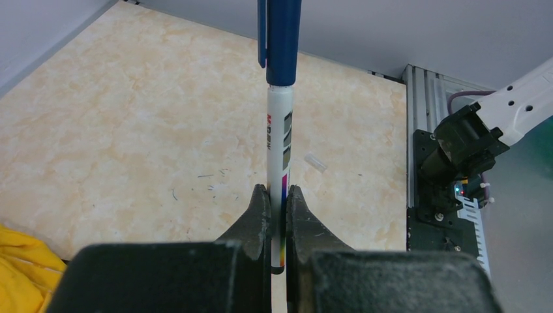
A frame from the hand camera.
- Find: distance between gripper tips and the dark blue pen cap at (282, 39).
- 82 mm from the fingertips.
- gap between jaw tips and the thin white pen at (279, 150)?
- It measures 43 mm.
